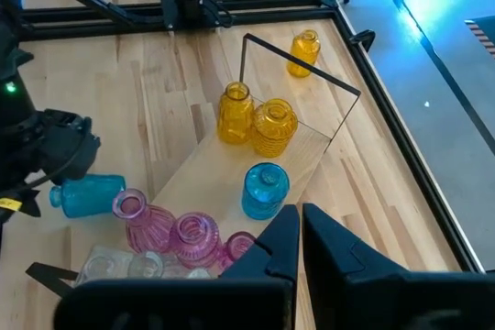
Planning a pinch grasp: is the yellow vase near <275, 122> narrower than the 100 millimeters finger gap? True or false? True.
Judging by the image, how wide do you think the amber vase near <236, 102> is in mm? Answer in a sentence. The amber vase near <236, 102> is approximately 50 millimeters in width.
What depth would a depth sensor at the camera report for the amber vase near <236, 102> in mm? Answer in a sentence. In camera coordinates, the amber vase near <236, 102> has a depth of 445 millimeters.
